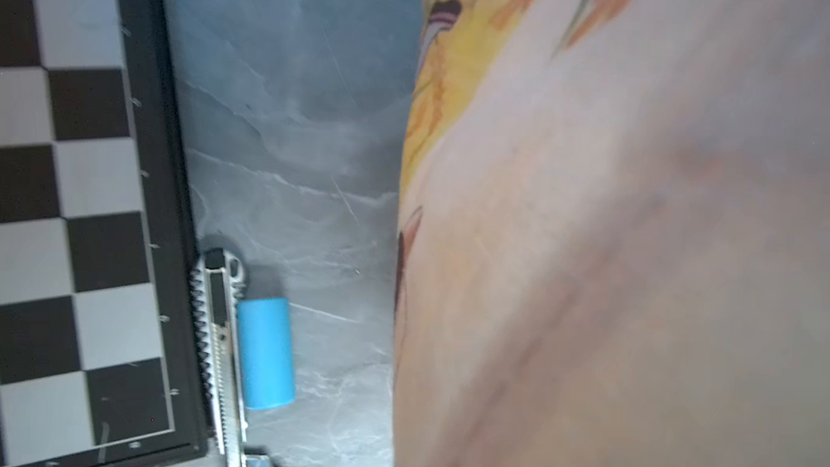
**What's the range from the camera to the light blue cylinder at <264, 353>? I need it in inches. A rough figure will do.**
9

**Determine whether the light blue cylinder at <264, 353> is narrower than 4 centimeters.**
yes

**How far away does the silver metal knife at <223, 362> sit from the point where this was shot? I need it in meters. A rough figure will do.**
0.23

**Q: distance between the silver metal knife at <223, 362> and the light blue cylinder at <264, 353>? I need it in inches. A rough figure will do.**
1

